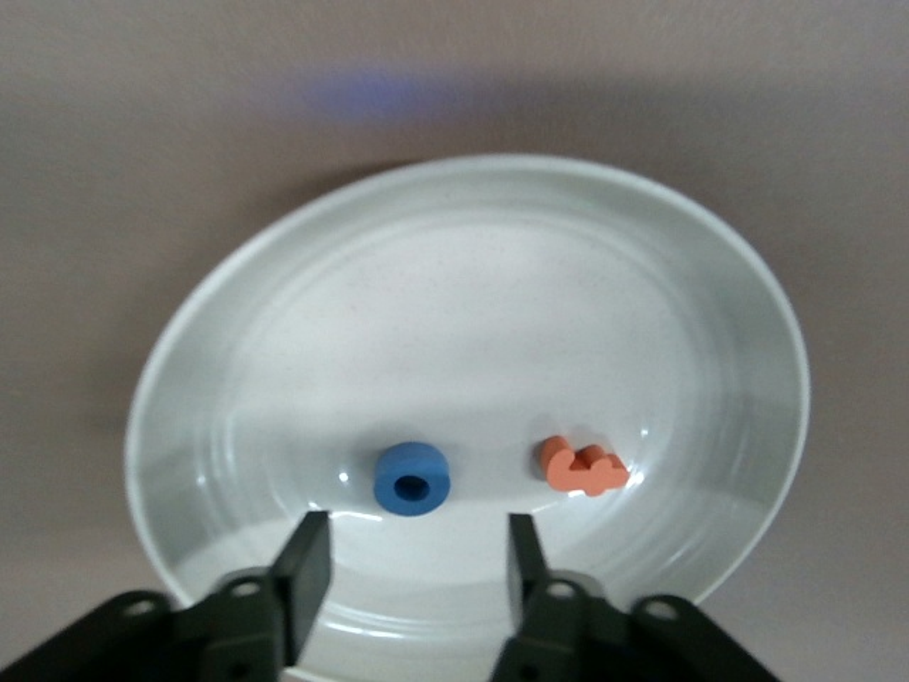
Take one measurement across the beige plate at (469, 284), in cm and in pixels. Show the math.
Actual size ≈ 18.5 cm
Edges: (138, 533), (787, 298)
Apparent size = √((787 − 138)² + (533 − 298)²) = 690 px
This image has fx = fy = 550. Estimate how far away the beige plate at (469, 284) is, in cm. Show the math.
Distance from the camera = focal length × actual size / apparent size = 550 × 18.5 / 690 = 14.7 cm
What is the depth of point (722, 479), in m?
0.189
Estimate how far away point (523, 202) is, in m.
0.140
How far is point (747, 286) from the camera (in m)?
0.145
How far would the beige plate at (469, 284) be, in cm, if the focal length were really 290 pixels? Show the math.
Distance from the camera = focal length × actual size / apparent size = 290 × 18.5 / 690 = 7.8 cm
